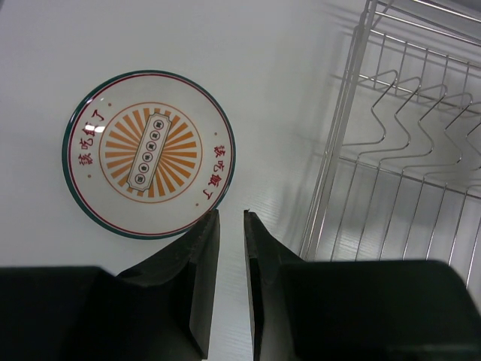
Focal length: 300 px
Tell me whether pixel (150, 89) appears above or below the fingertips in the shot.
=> above
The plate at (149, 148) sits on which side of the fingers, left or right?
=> left
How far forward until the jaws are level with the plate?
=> 18.0 cm
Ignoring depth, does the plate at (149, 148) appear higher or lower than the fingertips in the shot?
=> higher
